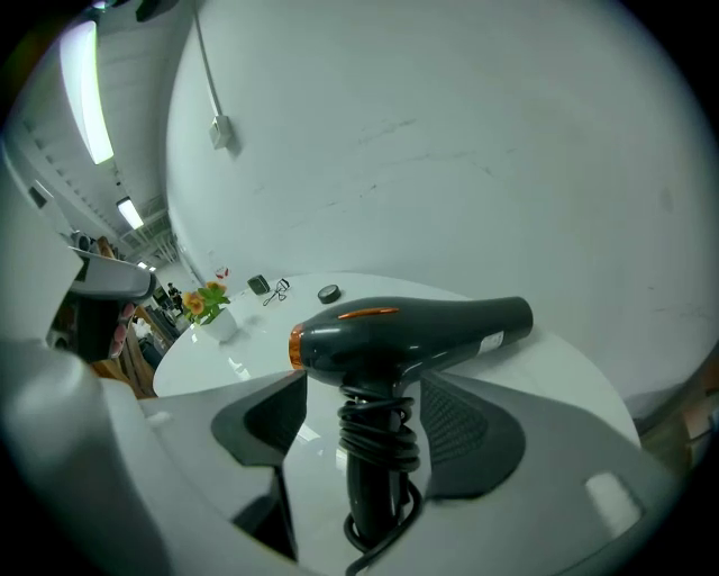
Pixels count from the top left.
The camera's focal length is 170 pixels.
- far object the point at (369, 154) vs the point at (322, 244): The point at (322, 244)
- the point at (245, 245) depth from viewpoint: 28.3 inches
- less depth (the point at (263, 249) vs the point at (296, 174)): The point at (296, 174)
- estimated depth of the point at (217, 294): 13.4 inches
- point-to-point distance the point at (263, 249)–the point at (217, 294): 13.5 inches
- lens-to-point at (370, 129) distance: 8.9 inches
